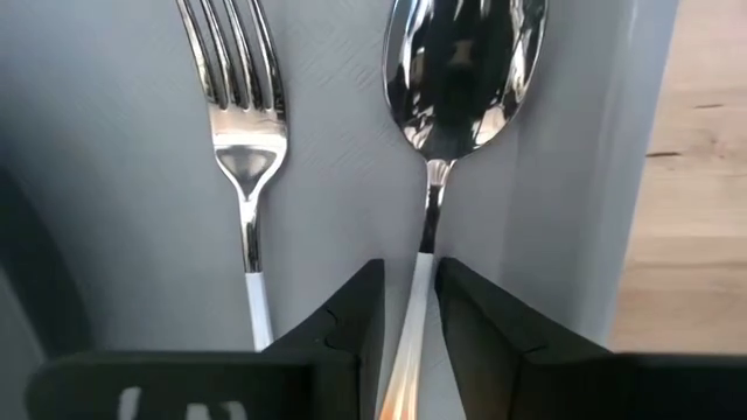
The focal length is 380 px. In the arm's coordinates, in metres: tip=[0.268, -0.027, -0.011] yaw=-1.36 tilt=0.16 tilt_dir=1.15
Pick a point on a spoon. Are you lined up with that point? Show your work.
Spoon: pixel (462, 42)
Where the gripper would land: (413, 276)
Gap right in the picture ≈ 0.010 m
Gap up in the picture ≈ 0.061 m
Picture right, in the arm's axes = (cos(yaw), sin(yaw)) = (cos(-1.36), sin(-1.36)) = (0.209, -0.978)
Picture up, in the arm's axes = (-sin(yaw), cos(yaw)) = (0.978, 0.209)
Move = gap right × picture right + gap up × picture up = 0.010 × (0.209, -0.978) + 0.061 × (0.978, 0.209) = (0.062, 0.003) m
Goal = tip + move = (0.268, -0.027) + (0.062, 0.003) = (0.330, -0.024) m
Distance to move = √(0.062² + 0.003²) = 0.062 m
Lined up (within 0.02 m)? 0.062 ≥ 0.02, so no
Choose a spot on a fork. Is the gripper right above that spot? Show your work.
Fork: pixel (245, 104)
Where the gripper would land: (413, 276)
Gap right in the picture ≈ -0.045 m
Gap up in the picture ≈ 0.047 m
Picture right, in the arm's axes = (cos(yaw), sin(yaw)) = (cos(-1.36), sin(-1.36)) = (0.209, -0.978)
Picture up, in the arm's axes = (-sin(yaw), cos(yaw)) = (0.978, 0.209)
Move = gap right × picture right + gap up × picture up = -0.045 × (0.209, -0.978) + 0.047 × (0.978, 0.209) = (0.037, 0.054) m
Goal = tip + move = (0.268, -0.027) + (0.037, 0.054) = (0.305, 0.027) m
Distance to move = √(0.037² + 0.054²) = 0.065 m
Lined up (within 0.02 m)? 0.065 ≥ 0.02, so no
